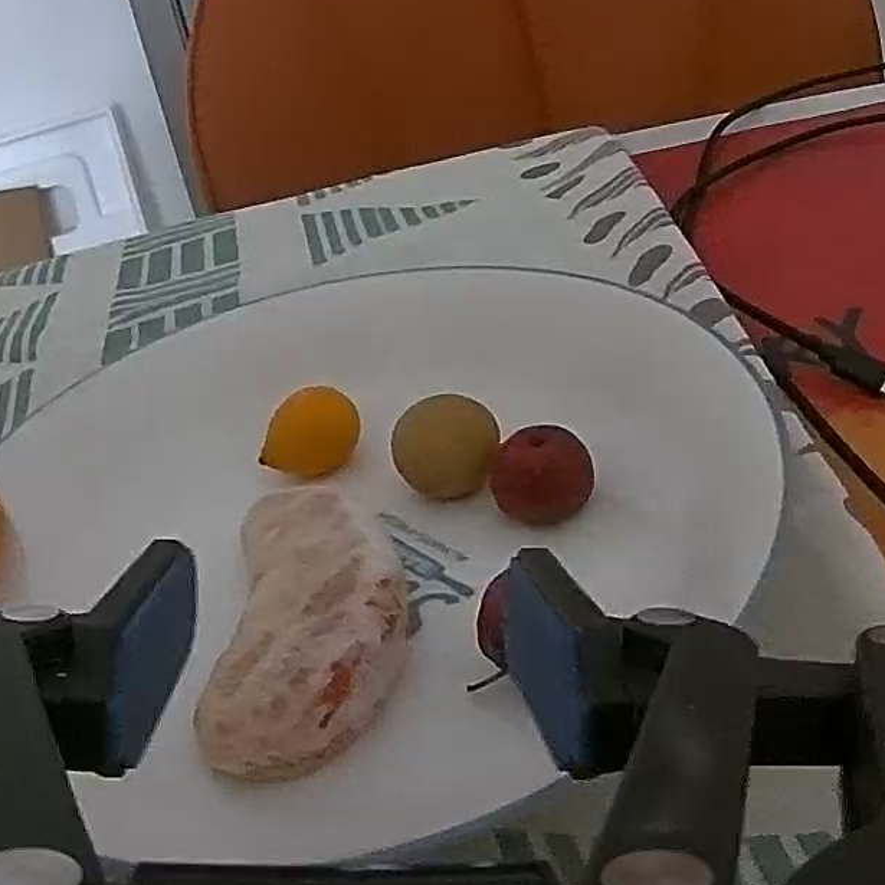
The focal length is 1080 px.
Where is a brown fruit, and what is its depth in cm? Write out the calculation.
Position in the image: (445, 441)
Endpoints: (420, 492), (467, 398)
Size in the image = √((467 - 420)² + (492 - 398)²) = 105 px
True size ≈ 2.7 cm
Distance from the camera = focal length × true size / size in the image = 1080 × 2.7 / 105 = 27.8 cm
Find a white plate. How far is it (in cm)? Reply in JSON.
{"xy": [150, 448], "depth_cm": 30.1}
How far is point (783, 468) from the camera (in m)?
0.200
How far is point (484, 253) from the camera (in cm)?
40.6
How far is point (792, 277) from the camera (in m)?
0.352
